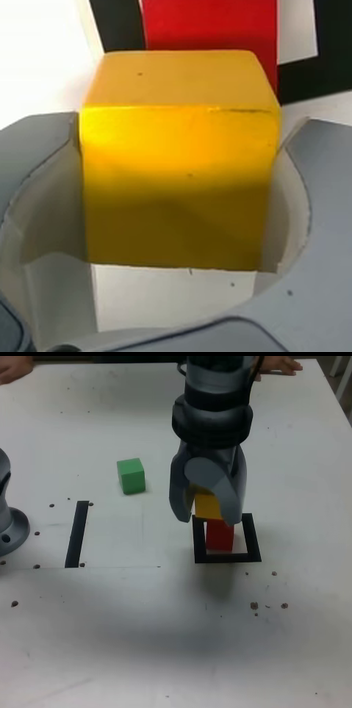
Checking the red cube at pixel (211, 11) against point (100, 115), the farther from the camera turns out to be the red cube at pixel (211, 11).
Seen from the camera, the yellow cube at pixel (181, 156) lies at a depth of 0.11 m.
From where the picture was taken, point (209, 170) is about 0.11 m away.
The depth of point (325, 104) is 0.23 m.
